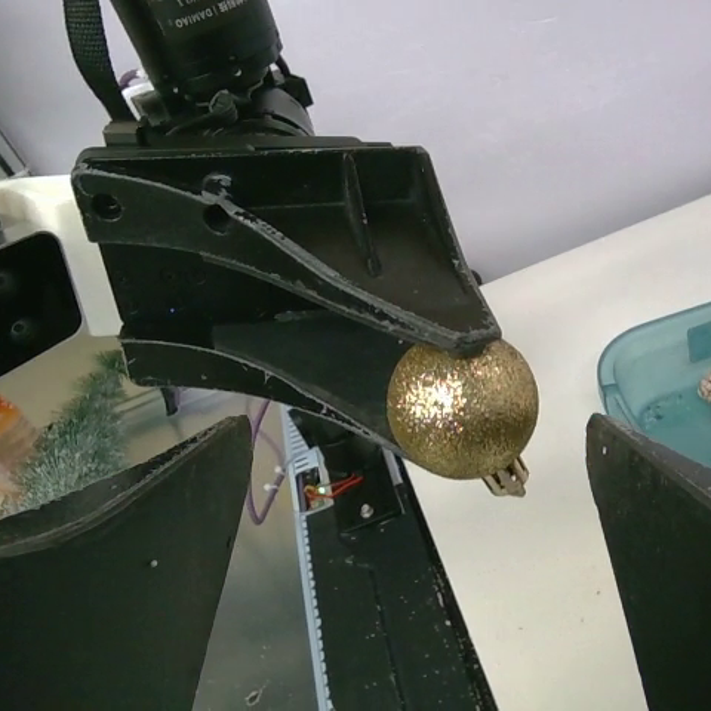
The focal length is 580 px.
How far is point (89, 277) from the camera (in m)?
0.19
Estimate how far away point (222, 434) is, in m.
0.13
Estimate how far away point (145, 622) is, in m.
0.09
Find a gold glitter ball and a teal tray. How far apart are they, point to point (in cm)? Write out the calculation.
Gold glitter ball: pixel (462, 414), depth ≈ 13.2 cm
Teal tray: pixel (653, 366), depth ≈ 64.2 cm
Difference across the image ≈ 24.9 cm
Depth difference = 64.2 - 13.2 = 51.0 cm
Total distance = √(difference across the image² + depth difference²) = √(24.9² + 51.0²) = 56.8 cm
